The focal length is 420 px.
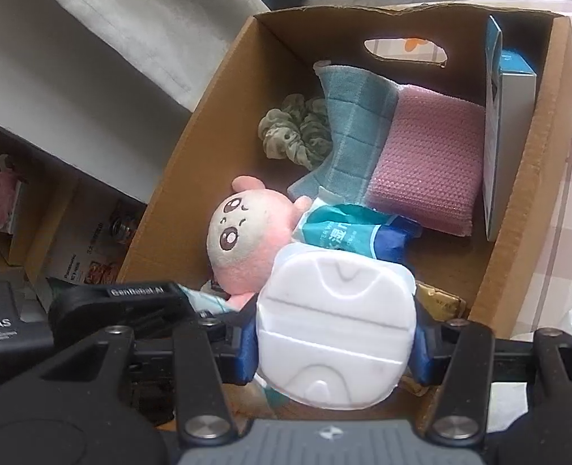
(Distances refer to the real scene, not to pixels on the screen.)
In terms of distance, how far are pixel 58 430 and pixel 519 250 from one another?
219 mm

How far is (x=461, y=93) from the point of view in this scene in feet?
1.137

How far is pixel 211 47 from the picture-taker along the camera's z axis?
0.817 meters

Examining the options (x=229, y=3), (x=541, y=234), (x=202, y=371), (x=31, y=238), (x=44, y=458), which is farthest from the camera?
(x=31, y=238)

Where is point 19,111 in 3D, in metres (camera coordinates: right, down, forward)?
(-0.542, -0.229, 0.709)

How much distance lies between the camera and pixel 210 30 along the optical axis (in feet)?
2.670

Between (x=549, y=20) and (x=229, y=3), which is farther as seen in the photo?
(x=229, y=3)

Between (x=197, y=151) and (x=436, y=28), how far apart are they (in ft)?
0.803

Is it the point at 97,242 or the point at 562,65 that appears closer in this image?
the point at 562,65

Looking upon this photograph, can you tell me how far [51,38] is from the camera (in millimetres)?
677

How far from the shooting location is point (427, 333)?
10.2 cm

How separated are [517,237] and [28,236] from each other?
1.195 metres

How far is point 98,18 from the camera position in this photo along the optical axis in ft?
2.041

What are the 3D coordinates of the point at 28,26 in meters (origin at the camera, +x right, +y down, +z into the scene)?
(-0.508, -0.378, 0.637)

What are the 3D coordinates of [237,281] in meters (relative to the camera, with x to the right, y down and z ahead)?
(-0.044, 0.044, 0.381)

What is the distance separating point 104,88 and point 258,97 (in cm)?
52.7

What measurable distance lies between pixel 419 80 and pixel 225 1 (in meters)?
0.612

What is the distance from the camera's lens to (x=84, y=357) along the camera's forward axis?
0.085m

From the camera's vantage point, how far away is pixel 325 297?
0.113m

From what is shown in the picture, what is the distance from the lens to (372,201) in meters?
0.354

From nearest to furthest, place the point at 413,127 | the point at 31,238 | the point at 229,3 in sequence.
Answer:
the point at 413,127 < the point at 229,3 < the point at 31,238

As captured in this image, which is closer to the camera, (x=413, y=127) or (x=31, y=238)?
(x=413, y=127)

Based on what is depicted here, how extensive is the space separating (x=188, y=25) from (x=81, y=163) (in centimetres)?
37.1
